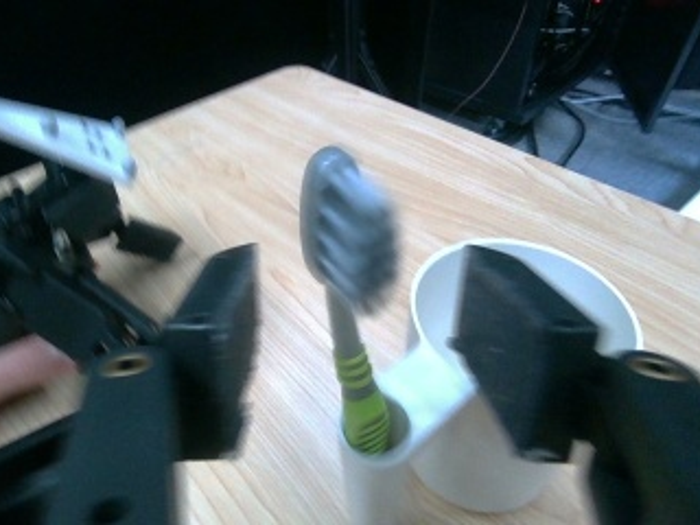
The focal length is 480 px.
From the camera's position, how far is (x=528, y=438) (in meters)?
0.079

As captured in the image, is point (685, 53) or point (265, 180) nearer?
point (265, 180)

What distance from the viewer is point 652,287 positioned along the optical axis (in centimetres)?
31.1

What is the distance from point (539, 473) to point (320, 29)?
138.5 centimetres

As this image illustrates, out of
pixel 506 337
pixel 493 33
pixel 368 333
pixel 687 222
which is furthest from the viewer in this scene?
pixel 493 33

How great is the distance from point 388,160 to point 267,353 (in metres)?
0.222

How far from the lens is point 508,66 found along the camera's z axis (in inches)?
58.04

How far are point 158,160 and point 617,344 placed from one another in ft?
1.312

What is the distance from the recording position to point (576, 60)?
1662 mm

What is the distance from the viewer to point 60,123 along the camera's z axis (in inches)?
7.92

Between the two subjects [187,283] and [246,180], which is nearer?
[187,283]

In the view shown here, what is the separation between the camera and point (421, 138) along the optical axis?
452 millimetres

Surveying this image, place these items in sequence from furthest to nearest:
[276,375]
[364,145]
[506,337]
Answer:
[364,145] > [276,375] > [506,337]

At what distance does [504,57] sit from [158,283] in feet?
4.693

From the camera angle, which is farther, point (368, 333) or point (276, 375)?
point (368, 333)

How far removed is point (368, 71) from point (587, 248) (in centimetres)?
131.1

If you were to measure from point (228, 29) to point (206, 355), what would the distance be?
1.142m

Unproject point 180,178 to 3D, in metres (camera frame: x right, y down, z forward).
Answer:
(-0.152, -0.075, 0.414)

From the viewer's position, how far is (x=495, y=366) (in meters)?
0.088

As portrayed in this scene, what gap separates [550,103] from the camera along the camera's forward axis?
1.643 m

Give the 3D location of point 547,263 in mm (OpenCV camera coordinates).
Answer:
(76, 0, 191)

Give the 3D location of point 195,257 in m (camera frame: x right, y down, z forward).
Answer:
(-0.112, -0.004, 0.337)

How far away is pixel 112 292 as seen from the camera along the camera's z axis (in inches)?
8.90
